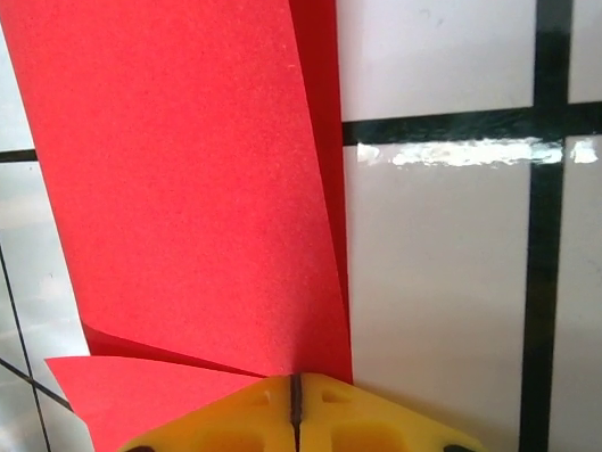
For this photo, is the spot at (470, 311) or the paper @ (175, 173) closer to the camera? the spot at (470, 311)
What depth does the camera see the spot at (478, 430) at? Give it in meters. 0.073m
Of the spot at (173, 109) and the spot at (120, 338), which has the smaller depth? the spot at (173, 109)
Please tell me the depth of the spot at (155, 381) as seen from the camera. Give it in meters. 0.125m
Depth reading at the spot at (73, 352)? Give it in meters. 0.162m
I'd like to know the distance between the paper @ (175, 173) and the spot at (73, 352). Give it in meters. 0.103m
